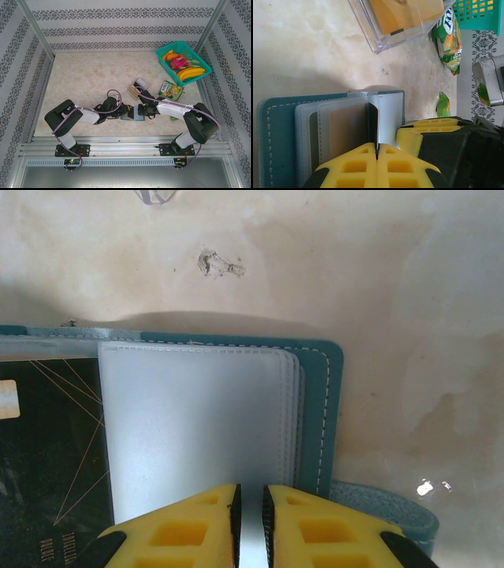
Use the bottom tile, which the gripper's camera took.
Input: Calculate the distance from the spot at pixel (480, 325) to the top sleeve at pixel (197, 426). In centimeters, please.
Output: I'd say 7.9cm.
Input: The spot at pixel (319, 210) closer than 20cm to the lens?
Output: yes
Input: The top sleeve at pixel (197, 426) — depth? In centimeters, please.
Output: Maybe 9.2cm.
